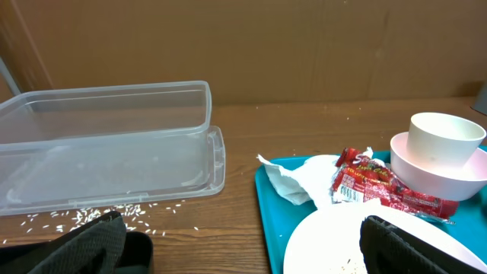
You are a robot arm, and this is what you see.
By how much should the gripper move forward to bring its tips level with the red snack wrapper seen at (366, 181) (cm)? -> 17.1 centimeters along the approach axis.
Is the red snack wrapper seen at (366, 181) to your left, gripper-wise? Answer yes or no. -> no
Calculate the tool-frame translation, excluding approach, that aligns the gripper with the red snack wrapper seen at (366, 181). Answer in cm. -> Go 14.6 centimeters to the right and 10.4 centimeters down.
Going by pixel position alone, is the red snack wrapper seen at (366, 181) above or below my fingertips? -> In the frame, the red snack wrapper seen at (366, 181) is above the fingertips.
